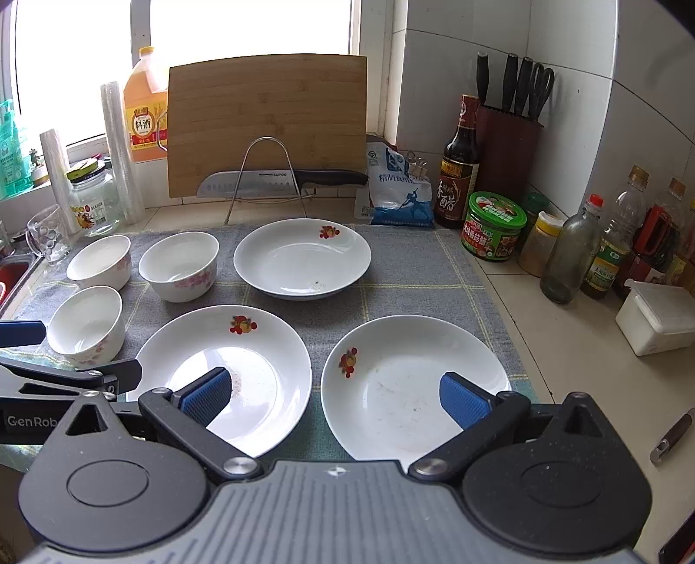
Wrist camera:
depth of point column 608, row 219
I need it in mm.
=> approximately 366 mm
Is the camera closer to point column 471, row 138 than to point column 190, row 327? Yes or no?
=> no
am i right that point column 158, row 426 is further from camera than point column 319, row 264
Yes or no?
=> no
